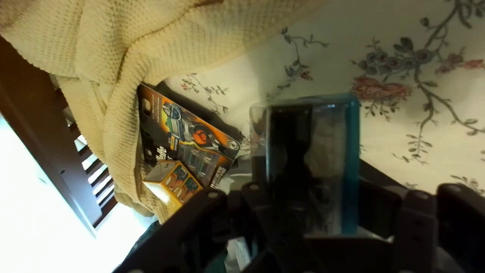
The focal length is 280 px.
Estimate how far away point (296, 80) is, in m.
0.223
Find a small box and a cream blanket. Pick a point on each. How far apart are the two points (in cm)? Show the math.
Small box: at (171, 182), depth ≈ 37.9 cm
Cream blanket: at (110, 44), depth ≈ 21.2 cm
Difference across the image ≈ 13.2 cm
Depth difference = 37.9 - 21.2 = 16.7 cm
Straight-line distance = sqrt(difference across the image^2 + depth difference^2) = sqrt(13.2^2 + 16.7^2) = 21.3 cm
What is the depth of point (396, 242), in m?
0.081
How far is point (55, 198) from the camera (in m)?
0.563
